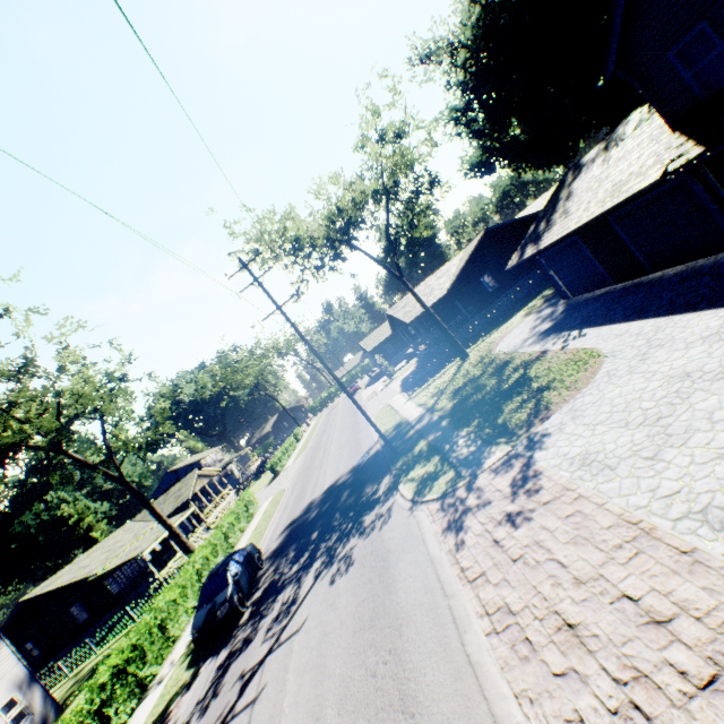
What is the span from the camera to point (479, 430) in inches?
521

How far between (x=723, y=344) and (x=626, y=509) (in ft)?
16.5

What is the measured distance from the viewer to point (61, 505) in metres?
59.4

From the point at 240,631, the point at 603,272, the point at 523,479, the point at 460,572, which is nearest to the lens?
the point at 460,572

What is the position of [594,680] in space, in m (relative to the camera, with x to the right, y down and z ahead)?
(2.83, 3.87, 4.40)

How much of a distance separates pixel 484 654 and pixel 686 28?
15.0 metres

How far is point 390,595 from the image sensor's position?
28.2ft

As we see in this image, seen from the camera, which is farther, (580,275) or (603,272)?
(580,275)

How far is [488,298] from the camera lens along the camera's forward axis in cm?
3288

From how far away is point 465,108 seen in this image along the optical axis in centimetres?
3644

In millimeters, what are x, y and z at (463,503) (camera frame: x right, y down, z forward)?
(2742, 3845, 9805)

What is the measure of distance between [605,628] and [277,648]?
8847mm

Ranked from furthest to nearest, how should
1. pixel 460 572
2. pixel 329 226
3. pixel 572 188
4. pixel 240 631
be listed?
pixel 329 226
pixel 572 188
pixel 240 631
pixel 460 572

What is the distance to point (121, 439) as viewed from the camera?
2848cm

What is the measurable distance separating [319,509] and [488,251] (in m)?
26.4

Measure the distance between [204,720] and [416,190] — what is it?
2479 cm

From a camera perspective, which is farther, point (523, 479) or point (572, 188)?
point (572, 188)

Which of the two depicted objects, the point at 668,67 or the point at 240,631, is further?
the point at 240,631

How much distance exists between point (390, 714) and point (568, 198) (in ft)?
68.4

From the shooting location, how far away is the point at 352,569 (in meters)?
11.0

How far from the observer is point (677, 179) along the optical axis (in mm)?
11766

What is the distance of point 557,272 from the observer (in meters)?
19.9

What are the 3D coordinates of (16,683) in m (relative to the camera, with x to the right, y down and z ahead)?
(-17.93, 16.70, 18.78)
